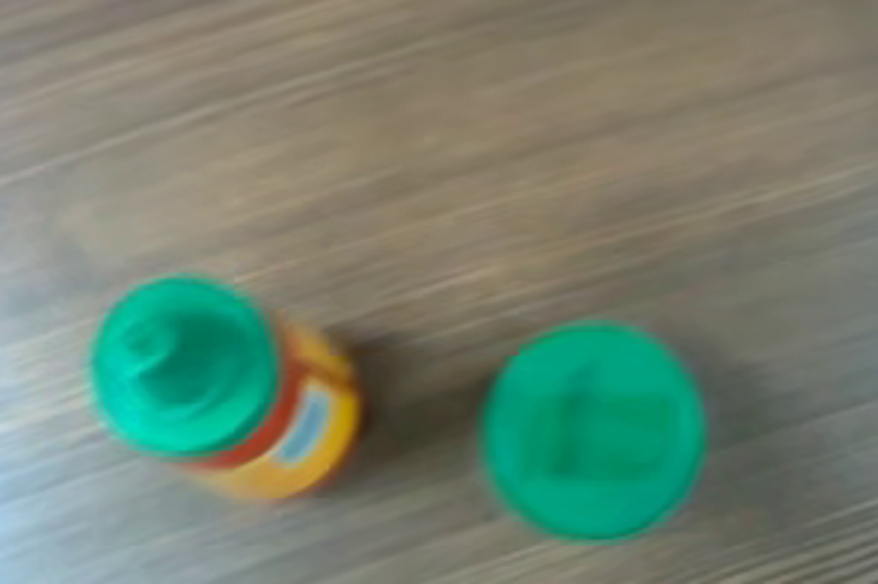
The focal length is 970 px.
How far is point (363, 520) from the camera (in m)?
0.358
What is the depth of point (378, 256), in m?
0.377
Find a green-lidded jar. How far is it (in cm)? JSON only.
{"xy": [594, 422], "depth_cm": 28.6}
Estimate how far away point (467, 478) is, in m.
0.364
